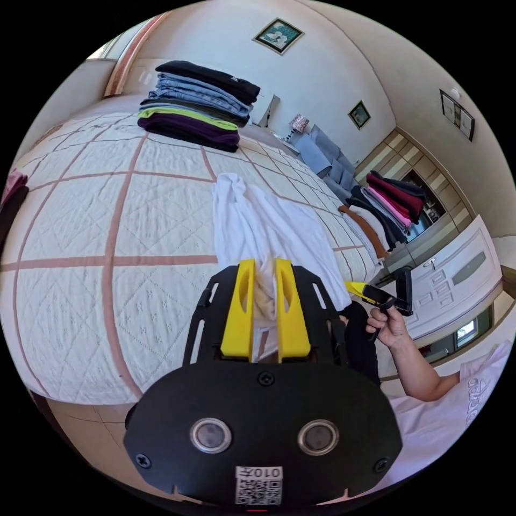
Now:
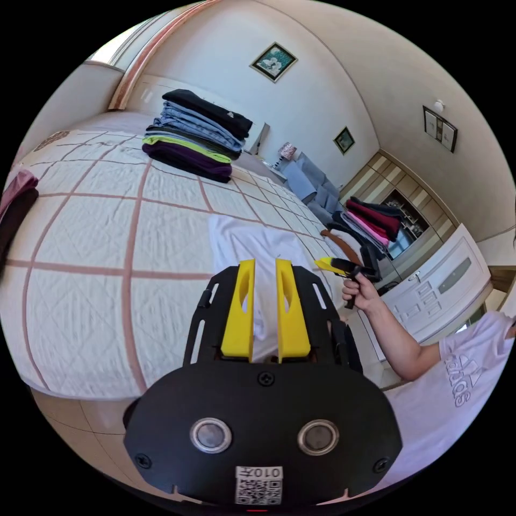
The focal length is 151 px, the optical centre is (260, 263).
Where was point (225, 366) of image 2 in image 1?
on the gripper
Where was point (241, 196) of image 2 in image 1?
[250, 165]
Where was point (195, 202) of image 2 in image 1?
[196, 172]
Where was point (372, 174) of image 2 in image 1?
[389, 152]
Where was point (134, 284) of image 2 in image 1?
[116, 275]
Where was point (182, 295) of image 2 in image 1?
[176, 285]
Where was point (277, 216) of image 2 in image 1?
[292, 188]
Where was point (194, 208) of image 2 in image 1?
[195, 177]
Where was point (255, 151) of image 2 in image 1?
[264, 124]
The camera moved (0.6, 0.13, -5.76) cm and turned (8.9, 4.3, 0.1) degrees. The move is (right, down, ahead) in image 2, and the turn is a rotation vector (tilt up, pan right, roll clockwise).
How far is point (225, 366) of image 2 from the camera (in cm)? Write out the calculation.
In image 1: it moves with the camera, so can't triangulate
Estimated depth ≈ 5.0 cm
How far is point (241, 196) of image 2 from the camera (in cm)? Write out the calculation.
In image 1: (250, 165)
Lens distortion: too large to triangulate
Estimated depth ≈ 56.1 cm
